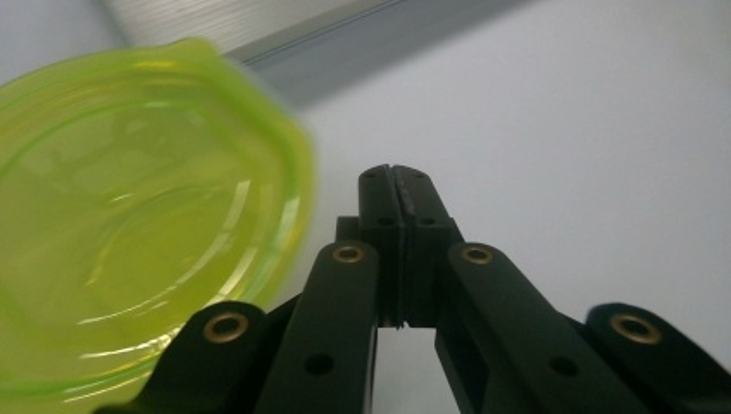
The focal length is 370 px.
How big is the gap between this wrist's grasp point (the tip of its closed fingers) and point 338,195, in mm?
68

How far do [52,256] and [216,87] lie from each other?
0.327ft

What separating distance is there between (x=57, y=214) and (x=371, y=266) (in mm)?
154

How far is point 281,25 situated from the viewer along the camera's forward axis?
8.01 inches

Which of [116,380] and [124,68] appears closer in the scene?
[116,380]

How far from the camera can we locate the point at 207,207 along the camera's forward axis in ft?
0.555

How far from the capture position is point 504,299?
0.210 feet

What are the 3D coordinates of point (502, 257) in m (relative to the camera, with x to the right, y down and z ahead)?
(0.029, 0.011, 0.077)

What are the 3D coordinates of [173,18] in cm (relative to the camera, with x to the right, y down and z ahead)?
(-10.3, -10.1, 19.9)

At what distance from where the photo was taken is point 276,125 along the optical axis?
18.5 centimetres

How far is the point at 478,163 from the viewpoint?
0.193 m

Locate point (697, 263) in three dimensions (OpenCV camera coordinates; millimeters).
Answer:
(162, 28, 180)

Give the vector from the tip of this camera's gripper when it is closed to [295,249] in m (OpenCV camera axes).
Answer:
(-0.041, 0.012, 0.052)

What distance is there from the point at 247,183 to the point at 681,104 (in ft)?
0.862

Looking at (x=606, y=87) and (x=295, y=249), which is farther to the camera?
(x=606, y=87)

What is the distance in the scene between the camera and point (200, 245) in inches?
6.40

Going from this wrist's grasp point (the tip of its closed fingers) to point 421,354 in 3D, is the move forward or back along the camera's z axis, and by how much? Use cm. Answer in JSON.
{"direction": "forward", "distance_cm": 3.4}

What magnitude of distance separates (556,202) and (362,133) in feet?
0.340

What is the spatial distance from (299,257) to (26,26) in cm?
19.9

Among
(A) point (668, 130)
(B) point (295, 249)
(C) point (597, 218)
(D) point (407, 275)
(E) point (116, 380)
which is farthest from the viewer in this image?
(A) point (668, 130)

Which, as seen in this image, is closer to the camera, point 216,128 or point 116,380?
point 116,380

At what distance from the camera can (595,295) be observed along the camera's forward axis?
167mm

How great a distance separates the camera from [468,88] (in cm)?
21.6

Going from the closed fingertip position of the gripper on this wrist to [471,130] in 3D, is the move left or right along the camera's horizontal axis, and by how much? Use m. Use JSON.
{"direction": "right", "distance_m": 0.048}

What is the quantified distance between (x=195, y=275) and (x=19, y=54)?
15.7 cm

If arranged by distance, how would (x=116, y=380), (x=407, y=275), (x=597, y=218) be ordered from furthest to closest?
(x=597, y=218)
(x=116, y=380)
(x=407, y=275)

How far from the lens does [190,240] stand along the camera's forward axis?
16.3cm
